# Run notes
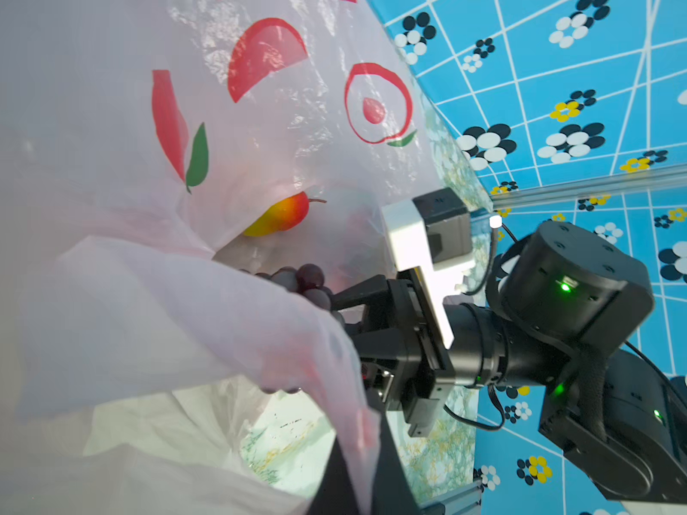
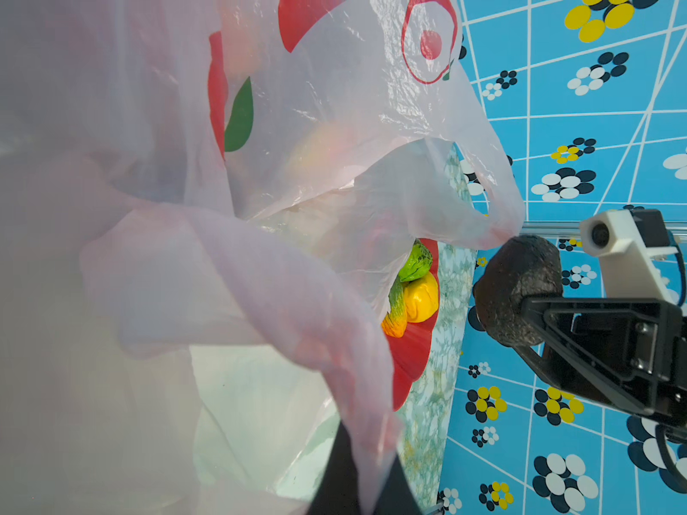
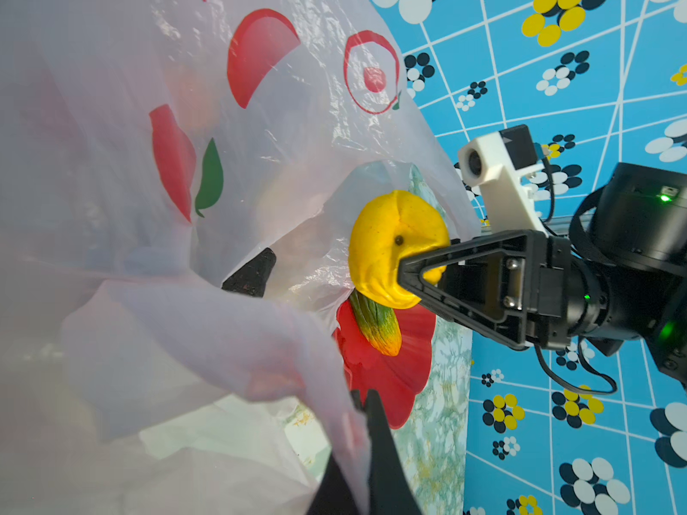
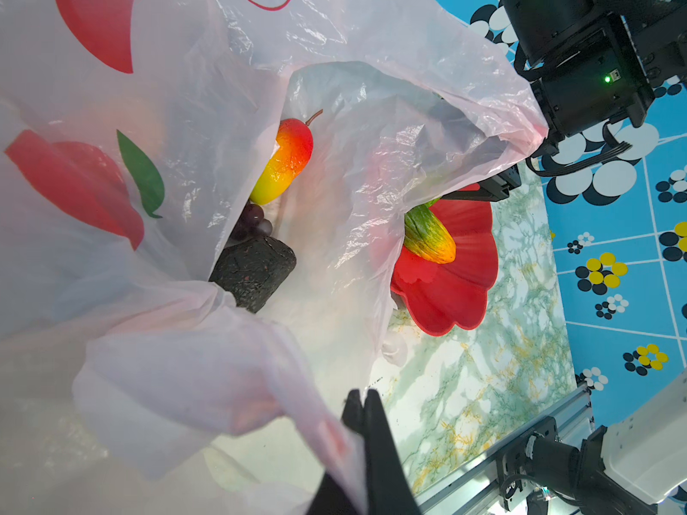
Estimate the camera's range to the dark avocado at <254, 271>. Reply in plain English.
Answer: Seen from the camera, the dark avocado at <254, 271> lies at a depth of 213 mm.
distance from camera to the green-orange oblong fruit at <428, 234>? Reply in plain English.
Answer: Measured from the camera, the green-orange oblong fruit at <428, 234> is 341 mm away.
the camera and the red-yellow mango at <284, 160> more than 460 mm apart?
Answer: No
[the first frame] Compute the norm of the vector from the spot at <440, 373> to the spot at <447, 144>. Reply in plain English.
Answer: The distance of the spot at <440, 373> from the spot at <447, 144> is about 596 mm.
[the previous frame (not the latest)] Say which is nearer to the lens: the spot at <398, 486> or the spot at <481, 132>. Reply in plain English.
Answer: Comparing the spot at <398, 486> with the spot at <481, 132>, the nearer to the camera is the spot at <398, 486>.
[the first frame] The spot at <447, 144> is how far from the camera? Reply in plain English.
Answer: In camera coordinates, the spot at <447, 144> has a depth of 642 mm.
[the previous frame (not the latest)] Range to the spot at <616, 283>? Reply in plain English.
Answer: The distance from the camera to the spot at <616, 283> is 196 mm.
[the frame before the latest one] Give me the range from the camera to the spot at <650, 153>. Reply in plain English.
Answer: The distance between the lens and the spot at <650, 153> is 560 mm.
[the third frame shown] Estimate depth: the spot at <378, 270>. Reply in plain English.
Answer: The spot at <378, 270> lies at roughly 186 mm from the camera.
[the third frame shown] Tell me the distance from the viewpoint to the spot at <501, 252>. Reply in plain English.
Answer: The estimated depth of the spot at <501, 252> from the camera is 168 mm.
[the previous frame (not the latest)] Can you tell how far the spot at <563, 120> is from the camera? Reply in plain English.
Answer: Measured from the camera, the spot at <563, 120> is 555 mm away.
